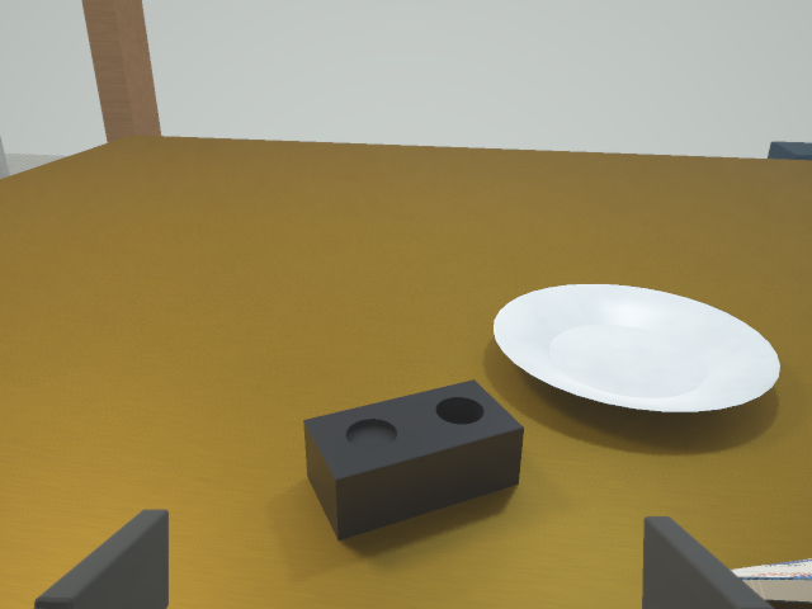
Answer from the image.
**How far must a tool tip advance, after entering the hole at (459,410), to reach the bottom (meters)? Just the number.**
0.013

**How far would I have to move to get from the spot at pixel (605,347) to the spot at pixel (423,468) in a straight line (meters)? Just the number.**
0.197

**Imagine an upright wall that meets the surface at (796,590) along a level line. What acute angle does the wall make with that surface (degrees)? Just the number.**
0

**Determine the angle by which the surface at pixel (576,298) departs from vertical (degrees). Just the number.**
66

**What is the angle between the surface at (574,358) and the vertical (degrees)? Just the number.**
90

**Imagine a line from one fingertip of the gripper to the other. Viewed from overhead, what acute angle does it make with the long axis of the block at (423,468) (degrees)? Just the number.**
25

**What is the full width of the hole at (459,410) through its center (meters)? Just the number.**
0.023

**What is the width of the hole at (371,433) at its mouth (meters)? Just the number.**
0.023

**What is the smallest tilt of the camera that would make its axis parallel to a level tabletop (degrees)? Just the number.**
25

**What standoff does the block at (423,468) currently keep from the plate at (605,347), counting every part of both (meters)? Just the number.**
0.044

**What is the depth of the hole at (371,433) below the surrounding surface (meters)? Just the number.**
0.004

